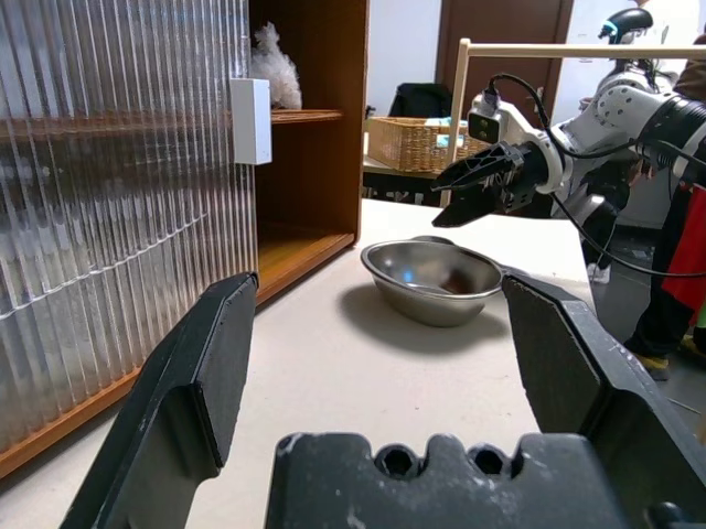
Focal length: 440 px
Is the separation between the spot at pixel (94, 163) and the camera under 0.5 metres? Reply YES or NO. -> YES
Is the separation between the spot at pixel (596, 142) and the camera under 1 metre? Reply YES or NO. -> YES
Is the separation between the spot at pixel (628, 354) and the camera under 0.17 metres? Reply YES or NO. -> YES
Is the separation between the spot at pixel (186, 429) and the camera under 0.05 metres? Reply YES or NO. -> NO
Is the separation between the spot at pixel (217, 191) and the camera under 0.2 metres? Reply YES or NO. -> NO
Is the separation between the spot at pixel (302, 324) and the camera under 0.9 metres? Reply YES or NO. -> YES
